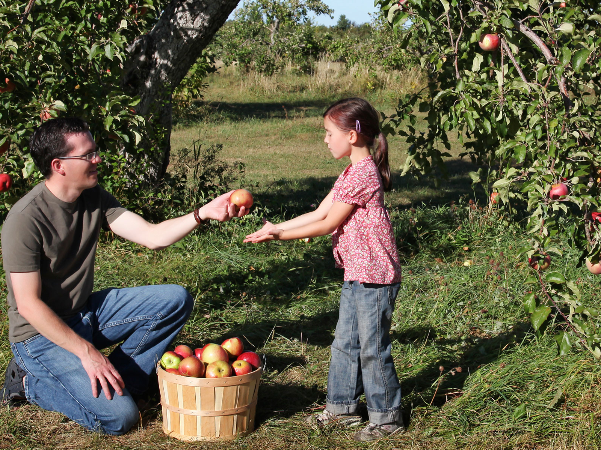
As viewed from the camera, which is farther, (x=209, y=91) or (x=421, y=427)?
(x=209, y=91)

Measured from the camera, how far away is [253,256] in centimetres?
438

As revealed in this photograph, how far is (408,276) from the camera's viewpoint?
393 centimetres

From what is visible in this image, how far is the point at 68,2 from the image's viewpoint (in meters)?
2.96

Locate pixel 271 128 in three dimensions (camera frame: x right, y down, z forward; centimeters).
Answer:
(-41, -144, 1070)

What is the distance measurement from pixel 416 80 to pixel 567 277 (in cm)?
1082

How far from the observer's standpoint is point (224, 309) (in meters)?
3.73

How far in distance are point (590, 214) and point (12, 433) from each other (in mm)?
2087

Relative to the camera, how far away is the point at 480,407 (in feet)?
8.55

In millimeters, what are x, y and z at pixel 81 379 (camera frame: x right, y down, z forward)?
(-734, 525, 2523)

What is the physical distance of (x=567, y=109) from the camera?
7.20ft

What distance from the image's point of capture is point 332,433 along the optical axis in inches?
100

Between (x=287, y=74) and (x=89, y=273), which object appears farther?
(x=287, y=74)

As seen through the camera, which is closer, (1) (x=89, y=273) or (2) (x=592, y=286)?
(1) (x=89, y=273)

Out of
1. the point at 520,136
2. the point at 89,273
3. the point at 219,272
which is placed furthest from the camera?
the point at 219,272

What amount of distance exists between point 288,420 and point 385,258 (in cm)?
74

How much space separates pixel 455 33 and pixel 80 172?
146 centimetres

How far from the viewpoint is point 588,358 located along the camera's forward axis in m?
2.72

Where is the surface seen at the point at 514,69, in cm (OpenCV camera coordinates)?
(82, -60, 268)

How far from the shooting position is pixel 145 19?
3575 millimetres

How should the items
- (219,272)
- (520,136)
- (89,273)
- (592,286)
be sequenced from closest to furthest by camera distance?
1. (520,136)
2. (89,273)
3. (592,286)
4. (219,272)

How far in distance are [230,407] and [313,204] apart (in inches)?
135

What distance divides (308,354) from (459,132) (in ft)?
3.97
